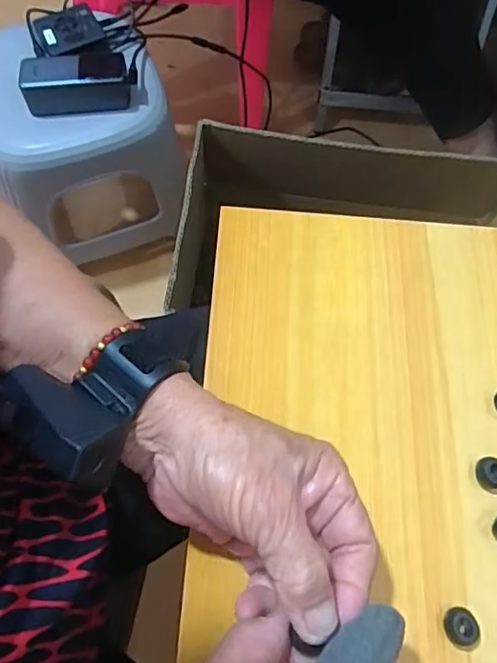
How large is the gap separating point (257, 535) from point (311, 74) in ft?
3.466

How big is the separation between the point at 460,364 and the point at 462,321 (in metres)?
0.030

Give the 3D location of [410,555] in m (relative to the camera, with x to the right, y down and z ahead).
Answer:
(0.094, 0.130, 0.325)

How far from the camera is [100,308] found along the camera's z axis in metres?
0.290

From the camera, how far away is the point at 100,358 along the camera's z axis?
27.6 cm

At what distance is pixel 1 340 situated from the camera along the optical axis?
286 millimetres

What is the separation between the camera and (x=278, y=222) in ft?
1.285

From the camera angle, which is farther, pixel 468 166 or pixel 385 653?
pixel 468 166

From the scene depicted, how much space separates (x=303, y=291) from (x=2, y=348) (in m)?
0.196

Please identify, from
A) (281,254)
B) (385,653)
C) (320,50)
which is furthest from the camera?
(320,50)

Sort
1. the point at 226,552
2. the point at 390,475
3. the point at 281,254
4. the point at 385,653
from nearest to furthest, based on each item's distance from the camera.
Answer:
the point at 385,653
the point at 226,552
the point at 390,475
the point at 281,254

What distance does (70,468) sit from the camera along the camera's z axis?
226mm

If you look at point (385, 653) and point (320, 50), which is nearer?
point (385, 653)

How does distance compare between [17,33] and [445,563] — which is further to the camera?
[17,33]

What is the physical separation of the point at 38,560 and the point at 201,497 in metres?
0.131

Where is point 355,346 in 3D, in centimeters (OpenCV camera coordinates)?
(7.2, 1.0, 36.6)

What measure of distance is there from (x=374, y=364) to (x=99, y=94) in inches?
20.64

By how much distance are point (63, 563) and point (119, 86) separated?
55.3 cm

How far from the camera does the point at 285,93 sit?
1118 mm

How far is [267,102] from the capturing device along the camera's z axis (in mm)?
1010

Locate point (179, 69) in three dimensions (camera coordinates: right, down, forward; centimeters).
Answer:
(-15.0, -57.0, 110.5)

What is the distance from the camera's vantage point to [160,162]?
91.8 cm

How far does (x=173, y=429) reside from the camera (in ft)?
0.858
